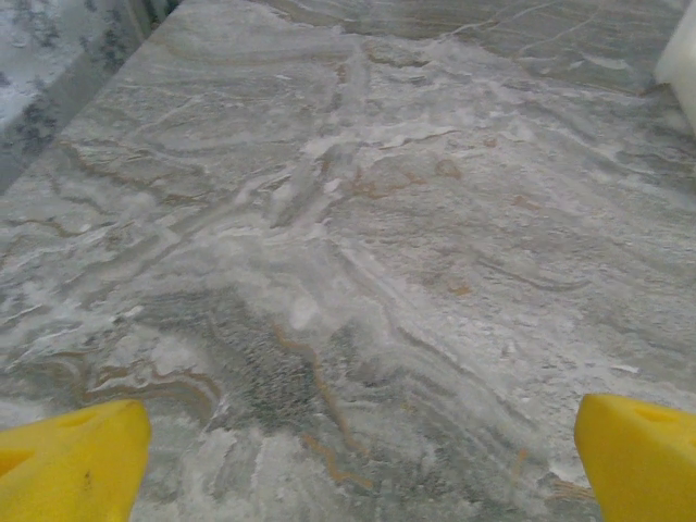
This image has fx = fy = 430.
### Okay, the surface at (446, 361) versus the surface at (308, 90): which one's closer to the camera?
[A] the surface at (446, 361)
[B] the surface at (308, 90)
A

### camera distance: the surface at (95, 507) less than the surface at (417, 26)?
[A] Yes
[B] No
A

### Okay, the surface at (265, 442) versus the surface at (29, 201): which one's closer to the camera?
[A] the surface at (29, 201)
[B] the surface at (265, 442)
B

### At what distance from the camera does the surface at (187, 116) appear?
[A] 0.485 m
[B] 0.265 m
B

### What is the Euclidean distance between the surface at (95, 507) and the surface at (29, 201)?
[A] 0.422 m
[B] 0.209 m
B

